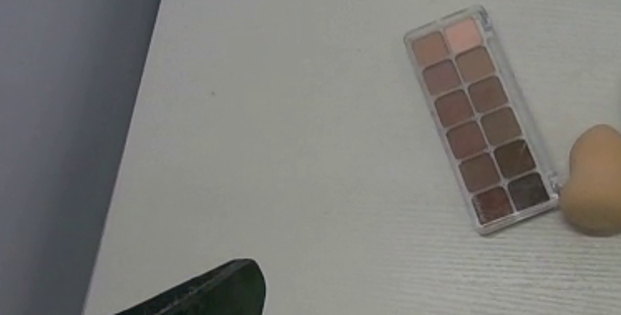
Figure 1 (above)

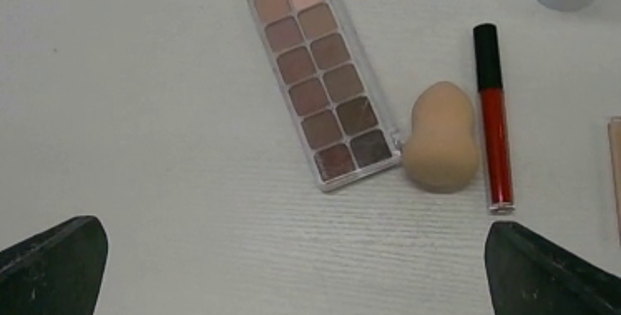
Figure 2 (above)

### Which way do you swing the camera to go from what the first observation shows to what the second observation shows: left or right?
right

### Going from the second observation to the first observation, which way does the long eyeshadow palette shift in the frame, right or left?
right

